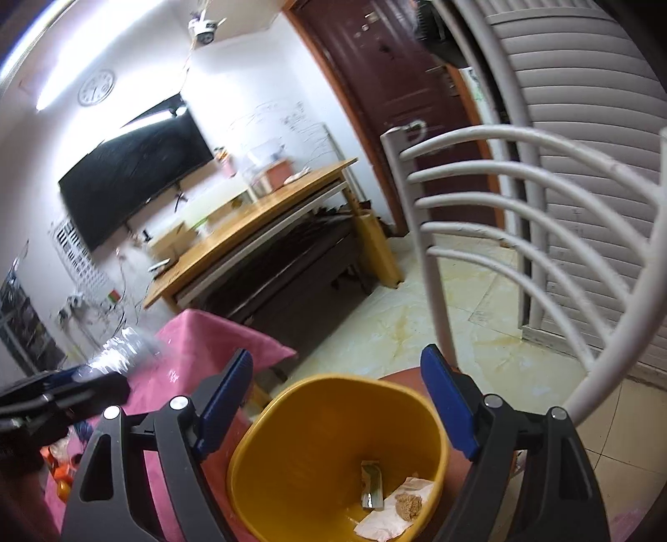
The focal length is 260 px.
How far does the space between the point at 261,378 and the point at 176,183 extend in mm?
1271

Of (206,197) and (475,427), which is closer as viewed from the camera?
(475,427)

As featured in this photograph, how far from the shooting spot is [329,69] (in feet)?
4.224

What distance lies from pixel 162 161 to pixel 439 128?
5.341ft

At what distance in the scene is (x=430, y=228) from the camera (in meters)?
0.322

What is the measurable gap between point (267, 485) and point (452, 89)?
5.309ft

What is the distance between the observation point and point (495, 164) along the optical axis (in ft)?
0.591

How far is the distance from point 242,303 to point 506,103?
114.0cm

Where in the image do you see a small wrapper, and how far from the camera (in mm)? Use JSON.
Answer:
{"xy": [370, 483], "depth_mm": 324}

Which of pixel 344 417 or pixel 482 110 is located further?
pixel 482 110

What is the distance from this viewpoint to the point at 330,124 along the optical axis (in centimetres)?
169.8

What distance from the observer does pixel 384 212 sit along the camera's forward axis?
1.928 metres

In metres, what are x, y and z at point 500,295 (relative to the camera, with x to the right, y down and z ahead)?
(0.782, 0.051, 1.026)

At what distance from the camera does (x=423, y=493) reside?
273mm

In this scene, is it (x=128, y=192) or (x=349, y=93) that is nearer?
(x=128, y=192)

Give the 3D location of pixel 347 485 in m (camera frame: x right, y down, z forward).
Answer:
(0.022, 0.343, 0.337)

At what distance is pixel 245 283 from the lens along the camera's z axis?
1.180m

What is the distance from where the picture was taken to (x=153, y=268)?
3.800 feet
